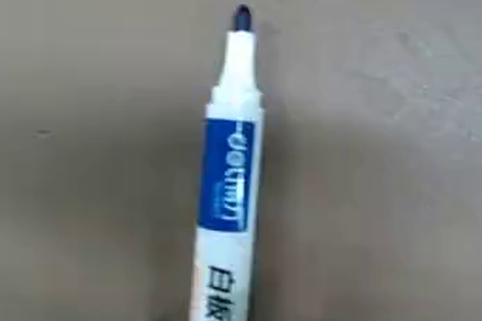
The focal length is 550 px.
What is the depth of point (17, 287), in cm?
15.5
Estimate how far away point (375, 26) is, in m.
0.147
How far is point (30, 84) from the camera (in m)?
0.153
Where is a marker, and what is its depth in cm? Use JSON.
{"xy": [224, 235], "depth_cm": 13.9}
